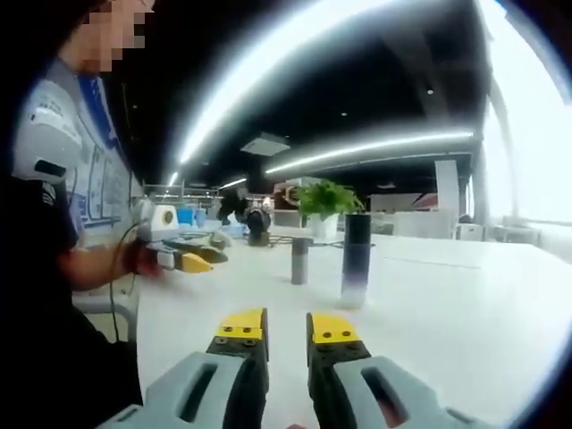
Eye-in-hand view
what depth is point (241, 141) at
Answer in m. ~3.89 meters.
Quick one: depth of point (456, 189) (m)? ~3.71 meters.
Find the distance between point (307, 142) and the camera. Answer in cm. ~402 centimeters.
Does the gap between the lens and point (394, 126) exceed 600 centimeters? No.
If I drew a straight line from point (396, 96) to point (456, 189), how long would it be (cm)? ~343 centimeters.
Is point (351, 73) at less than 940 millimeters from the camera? No.
